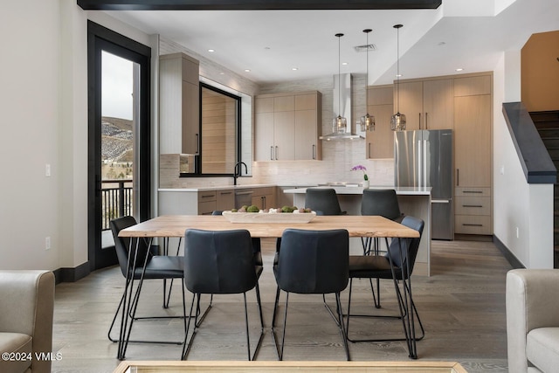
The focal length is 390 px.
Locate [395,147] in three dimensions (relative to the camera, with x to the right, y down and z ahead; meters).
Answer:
(2.01, -0.68, 6.74)

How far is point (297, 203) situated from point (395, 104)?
307 centimetres

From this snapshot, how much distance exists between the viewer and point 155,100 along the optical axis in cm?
516

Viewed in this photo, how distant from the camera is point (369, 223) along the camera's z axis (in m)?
2.72

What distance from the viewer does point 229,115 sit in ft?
24.6

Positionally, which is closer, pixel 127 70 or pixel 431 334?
pixel 431 334

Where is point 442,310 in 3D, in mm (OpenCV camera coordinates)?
(1306, 994, 3107)

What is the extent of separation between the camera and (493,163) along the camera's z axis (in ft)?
20.1

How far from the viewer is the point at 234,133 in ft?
25.2

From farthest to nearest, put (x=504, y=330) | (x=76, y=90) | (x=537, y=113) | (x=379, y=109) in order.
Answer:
(x=379, y=109), (x=537, y=113), (x=76, y=90), (x=504, y=330)

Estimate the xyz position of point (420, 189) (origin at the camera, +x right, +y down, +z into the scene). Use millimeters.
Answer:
(1729, 32, 4750)

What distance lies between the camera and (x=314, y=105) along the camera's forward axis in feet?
24.5

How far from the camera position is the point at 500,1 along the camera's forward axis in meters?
3.80

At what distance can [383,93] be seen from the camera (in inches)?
278

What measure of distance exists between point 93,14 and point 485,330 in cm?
477

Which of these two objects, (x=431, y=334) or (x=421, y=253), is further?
(x=421, y=253)

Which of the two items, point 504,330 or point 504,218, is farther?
point 504,218

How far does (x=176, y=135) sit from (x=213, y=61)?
1885 millimetres

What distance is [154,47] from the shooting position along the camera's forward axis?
5180 millimetres

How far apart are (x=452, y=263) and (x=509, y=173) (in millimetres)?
1383

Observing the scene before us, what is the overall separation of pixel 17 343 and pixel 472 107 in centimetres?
664

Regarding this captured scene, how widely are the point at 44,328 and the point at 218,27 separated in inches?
165

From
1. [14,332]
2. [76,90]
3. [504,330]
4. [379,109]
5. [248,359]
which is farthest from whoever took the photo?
[379,109]
